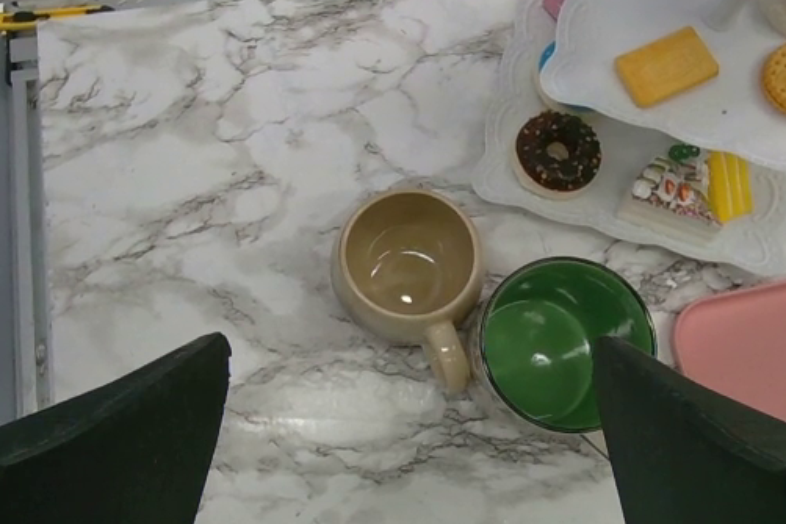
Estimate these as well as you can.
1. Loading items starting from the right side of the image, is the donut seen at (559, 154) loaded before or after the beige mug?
Before.
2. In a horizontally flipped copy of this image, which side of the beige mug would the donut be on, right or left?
Left.
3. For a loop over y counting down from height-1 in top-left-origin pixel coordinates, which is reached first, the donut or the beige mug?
The beige mug.
